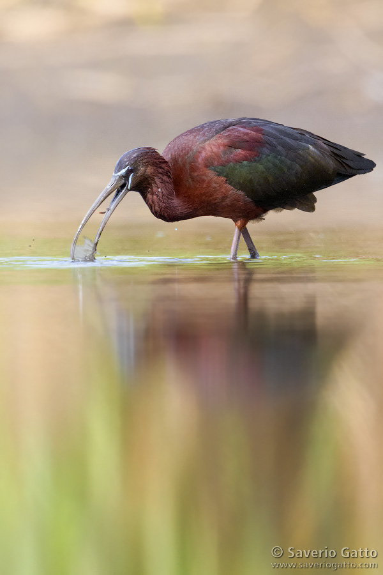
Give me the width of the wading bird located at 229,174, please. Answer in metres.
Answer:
About 0.181 metres.
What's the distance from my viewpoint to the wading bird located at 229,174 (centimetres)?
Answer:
Approximately 130.2 centimetres.
